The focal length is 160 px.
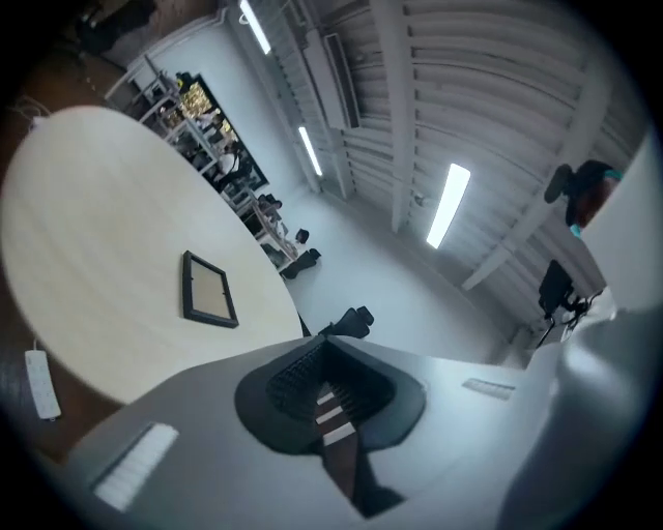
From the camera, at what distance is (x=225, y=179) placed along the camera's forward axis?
6.009 ft

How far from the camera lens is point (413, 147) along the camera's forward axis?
55.80 inches

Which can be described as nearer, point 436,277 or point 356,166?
point 436,277

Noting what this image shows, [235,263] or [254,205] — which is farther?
[254,205]

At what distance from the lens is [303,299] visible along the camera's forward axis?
8.510ft

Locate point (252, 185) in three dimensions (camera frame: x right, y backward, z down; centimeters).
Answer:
(-185.6, -325.3, -184.9)

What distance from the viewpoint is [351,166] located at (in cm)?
269.6

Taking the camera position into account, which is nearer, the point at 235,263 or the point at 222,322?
the point at 222,322

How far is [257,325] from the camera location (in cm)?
31.6

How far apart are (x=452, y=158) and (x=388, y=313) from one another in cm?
206.7

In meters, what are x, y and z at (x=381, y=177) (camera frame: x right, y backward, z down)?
(0.818, -2.281, -1.399)

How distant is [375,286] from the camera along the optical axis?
2.36 meters

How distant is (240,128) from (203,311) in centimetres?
389.7

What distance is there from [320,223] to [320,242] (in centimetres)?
49.4

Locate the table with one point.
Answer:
(93, 228)

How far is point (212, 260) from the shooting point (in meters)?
0.32

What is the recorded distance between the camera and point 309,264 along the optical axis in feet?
9.06

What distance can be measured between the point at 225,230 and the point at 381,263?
232.5 centimetres
